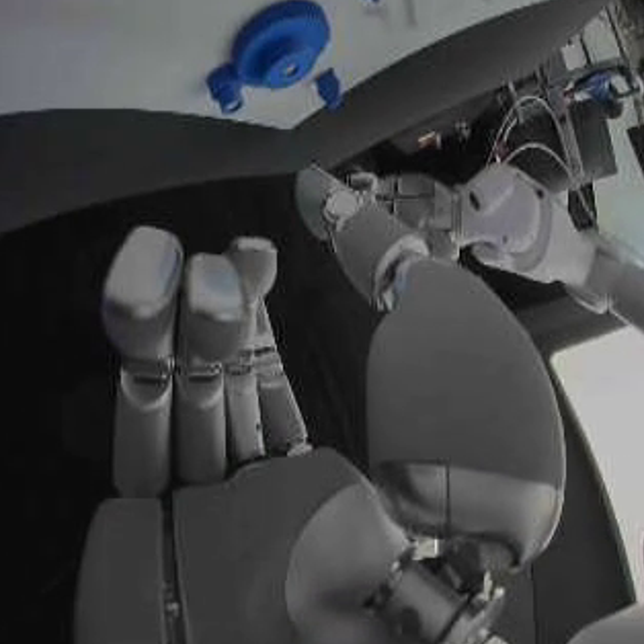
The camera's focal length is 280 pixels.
<question>How much distance separates the camera from the gear at (279, 46) in cm? Use a full sentence.</question>
<answer>From the viewpoint of this photo, the gear at (279, 46) is 12.0 cm away.</answer>
<question>Now determine: the spot at pixel (171, 175) or the spot at pixel (187, 5), which is farther from the camera? Use a full sentence.</question>
<answer>Depth comparison of the spot at pixel (171, 175) and the spot at pixel (187, 5): the farther is the spot at pixel (171, 175).</answer>
<question>The spot at pixel (124, 29) and the spot at pixel (101, 169): which one is nearer to the camera? Use a full sentence.</question>
<answer>Of the two, the spot at pixel (124, 29) and the spot at pixel (101, 169), the one nearest the camera is the spot at pixel (124, 29).</answer>
<question>From where this photo was taken, how far away is the spot at pixel (189, 107) in cm? Use a full sentence.</question>
<answer>The camera is separated from the spot at pixel (189, 107) by 15.5 cm.</answer>
<question>distance between the spot at pixel (187, 5) and the gear at (279, 46) in cm? Use a full sentence.</question>
<answer>From the spot at pixel (187, 5) to the gear at (279, 46) it is 5.7 cm.</answer>
